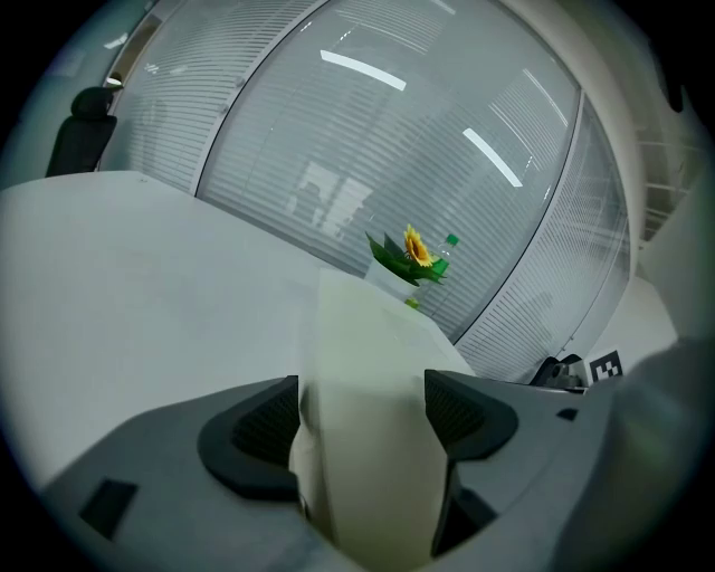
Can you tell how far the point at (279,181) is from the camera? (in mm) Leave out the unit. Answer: 386
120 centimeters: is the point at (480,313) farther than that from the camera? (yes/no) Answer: No.
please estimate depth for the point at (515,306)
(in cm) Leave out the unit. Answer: 56.1
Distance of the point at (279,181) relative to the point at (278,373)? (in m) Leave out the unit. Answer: 0.462
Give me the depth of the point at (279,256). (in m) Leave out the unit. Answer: 0.350
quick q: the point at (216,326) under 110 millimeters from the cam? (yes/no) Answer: No.
